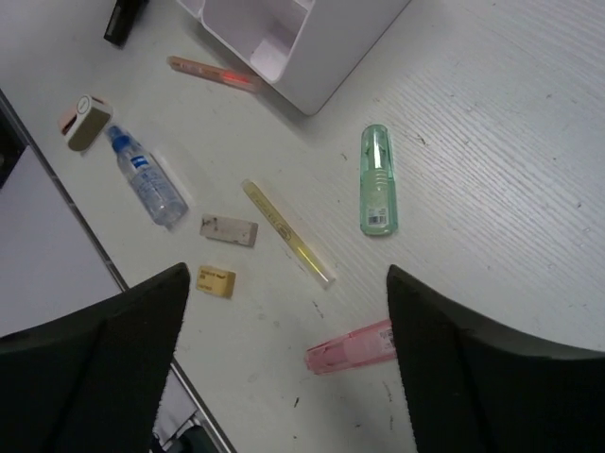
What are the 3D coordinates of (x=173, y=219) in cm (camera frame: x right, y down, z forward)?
(-12.6, -1.2, 36.1)

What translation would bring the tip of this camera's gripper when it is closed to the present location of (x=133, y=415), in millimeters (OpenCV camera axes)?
(-41, 35, -48)

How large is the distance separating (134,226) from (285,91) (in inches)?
8.97

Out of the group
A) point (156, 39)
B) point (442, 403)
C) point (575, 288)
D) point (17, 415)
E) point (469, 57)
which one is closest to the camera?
point (17, 415)

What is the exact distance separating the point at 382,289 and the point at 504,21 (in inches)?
8.37

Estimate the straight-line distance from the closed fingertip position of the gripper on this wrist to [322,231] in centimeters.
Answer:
15.7

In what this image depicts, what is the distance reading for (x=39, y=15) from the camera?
49.6cm

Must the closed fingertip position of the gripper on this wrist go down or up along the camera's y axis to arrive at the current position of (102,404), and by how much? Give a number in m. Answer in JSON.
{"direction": "down", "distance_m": 0.024}

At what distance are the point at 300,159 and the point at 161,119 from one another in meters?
0.173

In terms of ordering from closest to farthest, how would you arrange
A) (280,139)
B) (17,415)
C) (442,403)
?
(17,415) → (442,403) → (280,139)

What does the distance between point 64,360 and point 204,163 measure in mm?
305

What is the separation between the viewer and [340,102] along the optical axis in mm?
307

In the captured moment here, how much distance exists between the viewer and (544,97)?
24.7 centimetres

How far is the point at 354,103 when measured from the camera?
0.993ft

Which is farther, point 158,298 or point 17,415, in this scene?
point 158,298

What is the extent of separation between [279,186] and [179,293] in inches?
7.82

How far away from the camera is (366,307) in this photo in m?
0.285

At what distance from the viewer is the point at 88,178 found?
1.402ft

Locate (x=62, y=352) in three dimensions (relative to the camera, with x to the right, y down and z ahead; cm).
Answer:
(-4.7, 2.4, 7.2)

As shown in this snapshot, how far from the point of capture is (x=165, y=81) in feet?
1.281

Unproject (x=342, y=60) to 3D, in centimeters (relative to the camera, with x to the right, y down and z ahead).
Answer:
(3.1, -13.2, 28.3)

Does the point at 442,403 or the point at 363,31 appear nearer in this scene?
the point at 442,403

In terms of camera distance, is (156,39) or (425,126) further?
(156,39)

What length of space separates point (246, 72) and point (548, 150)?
0.260 metres

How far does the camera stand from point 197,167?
0.363 metres

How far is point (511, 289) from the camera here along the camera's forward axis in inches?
9.69

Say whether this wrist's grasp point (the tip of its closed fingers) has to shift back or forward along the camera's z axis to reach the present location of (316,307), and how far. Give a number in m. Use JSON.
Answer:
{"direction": "forward", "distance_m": 0.152}
